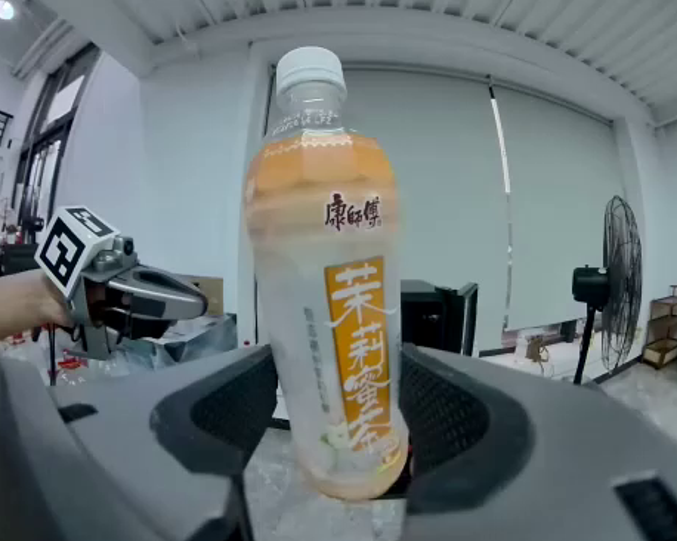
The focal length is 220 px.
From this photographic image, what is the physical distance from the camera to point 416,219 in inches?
51.67

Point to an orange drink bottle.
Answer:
(324, 312)

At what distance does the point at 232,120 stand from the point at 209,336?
1.231 meters

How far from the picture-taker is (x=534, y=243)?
126.8cm

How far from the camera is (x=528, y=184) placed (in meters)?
1.220

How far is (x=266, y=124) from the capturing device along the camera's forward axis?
1.286 metres

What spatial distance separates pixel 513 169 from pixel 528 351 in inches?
51.31

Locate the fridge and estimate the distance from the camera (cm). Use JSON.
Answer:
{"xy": [438, 315], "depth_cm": 75.0}

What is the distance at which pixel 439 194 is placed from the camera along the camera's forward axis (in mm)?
1282

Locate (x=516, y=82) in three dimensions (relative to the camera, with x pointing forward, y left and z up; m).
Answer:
(1.078, -1.435, 1.427)

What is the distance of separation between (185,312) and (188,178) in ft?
4.498

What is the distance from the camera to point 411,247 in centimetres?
133.5

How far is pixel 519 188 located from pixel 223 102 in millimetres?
2107

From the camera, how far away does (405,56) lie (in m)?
1.091

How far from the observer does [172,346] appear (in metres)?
0.740

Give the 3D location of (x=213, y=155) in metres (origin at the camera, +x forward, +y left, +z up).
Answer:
(1.138, 0.771, 0.672)
